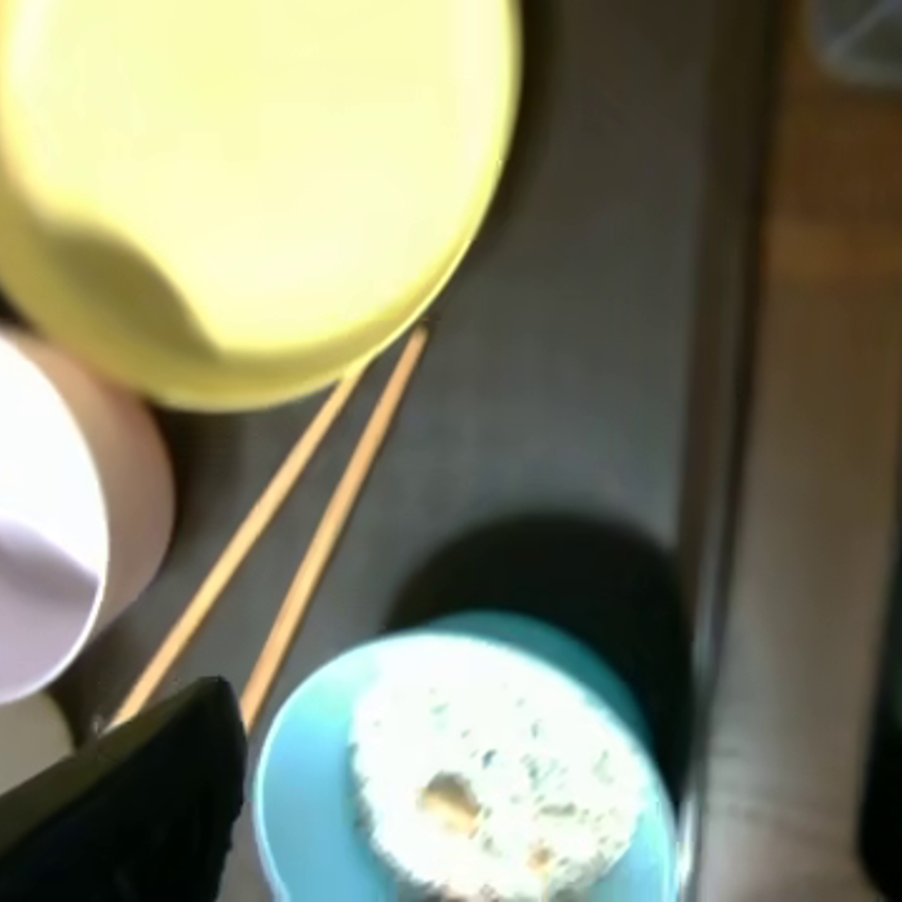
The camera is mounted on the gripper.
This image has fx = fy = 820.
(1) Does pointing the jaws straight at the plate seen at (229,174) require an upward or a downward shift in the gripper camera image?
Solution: Move the hand up.
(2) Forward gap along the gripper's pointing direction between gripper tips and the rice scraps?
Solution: 11.7 cm along the approach axis.
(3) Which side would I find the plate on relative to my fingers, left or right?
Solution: Left, that's it.
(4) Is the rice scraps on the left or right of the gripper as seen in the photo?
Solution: The rice scraps? left.
